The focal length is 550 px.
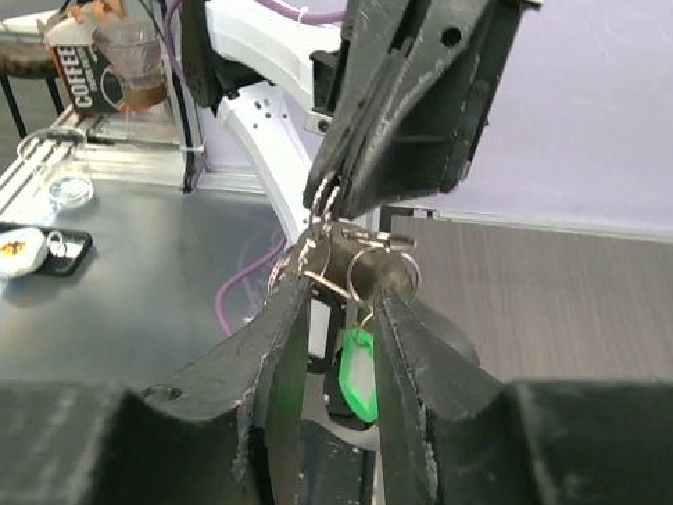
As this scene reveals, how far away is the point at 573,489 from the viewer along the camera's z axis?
0.03m

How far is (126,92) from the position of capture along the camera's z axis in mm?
878

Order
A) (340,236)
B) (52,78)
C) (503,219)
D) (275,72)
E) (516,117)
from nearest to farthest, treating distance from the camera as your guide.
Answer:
(340,236)
(275,72)
(516,117)
(503,219)
(52,78)

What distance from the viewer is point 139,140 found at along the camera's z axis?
0.93 m

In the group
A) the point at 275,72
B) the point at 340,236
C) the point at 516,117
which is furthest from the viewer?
the point at 516,117

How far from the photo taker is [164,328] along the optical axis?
65.5 cm

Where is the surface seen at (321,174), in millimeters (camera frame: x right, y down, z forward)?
(-5, -25, 174)

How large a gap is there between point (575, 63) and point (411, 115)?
1.939ft

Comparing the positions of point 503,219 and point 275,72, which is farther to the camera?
point 503,219

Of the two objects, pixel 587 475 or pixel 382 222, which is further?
pixel 382 222

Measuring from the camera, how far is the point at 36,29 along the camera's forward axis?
3.811 feet

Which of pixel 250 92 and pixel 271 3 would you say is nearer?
pixel 271 3

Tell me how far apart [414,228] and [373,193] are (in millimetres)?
613

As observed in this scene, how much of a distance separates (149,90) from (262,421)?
0.89 metres

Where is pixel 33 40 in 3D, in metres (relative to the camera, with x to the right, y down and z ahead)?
(-0.700, -0.490, 1.245)

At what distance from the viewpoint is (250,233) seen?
0.77m

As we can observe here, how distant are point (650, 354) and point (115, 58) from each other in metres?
0.85

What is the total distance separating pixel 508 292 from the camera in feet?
2.33

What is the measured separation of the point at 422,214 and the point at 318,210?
67.6cm

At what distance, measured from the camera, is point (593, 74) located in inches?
27.68

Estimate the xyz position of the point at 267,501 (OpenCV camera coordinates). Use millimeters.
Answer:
(-10, 36, 79)

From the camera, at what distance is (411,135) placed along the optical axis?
22.0 cm

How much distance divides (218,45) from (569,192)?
600 mm
